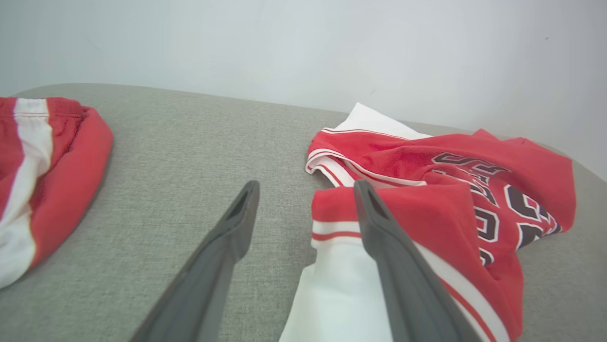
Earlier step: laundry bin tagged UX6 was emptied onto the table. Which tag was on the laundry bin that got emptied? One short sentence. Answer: The emptied laundry bin was tagged UX6.
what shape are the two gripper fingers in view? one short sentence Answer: They are long and narrow, tapering toward the tips.
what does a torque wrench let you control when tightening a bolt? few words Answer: how much torque is applied
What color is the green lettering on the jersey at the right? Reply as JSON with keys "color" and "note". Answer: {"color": "black with white outline", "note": "the lettering is not green"}
what depth is point <537, 267> at
Round it. Answer: Depth: 8 inches.
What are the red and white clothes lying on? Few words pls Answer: a grey surface
